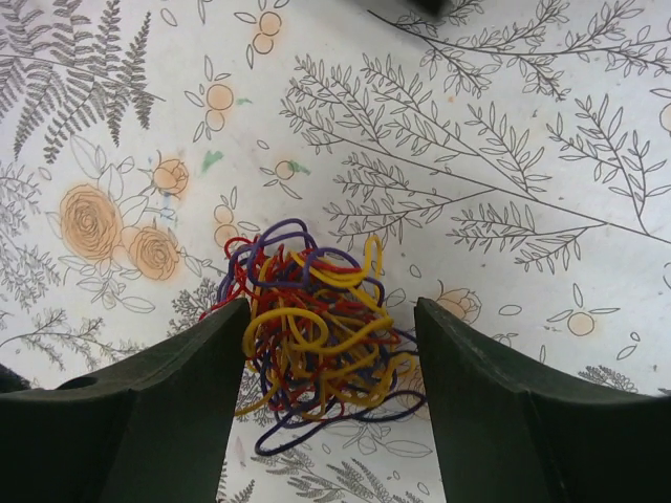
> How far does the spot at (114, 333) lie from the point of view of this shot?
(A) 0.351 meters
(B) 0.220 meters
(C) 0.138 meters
(B) 0.220 meters
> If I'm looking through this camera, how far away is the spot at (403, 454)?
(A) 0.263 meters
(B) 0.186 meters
(B) 0.186 meters
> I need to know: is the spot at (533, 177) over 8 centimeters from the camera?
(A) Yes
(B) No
(A) Yes
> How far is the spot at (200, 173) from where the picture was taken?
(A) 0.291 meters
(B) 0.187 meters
(B) 0.187 meters
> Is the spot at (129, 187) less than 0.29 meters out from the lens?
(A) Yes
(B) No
(A) Yes
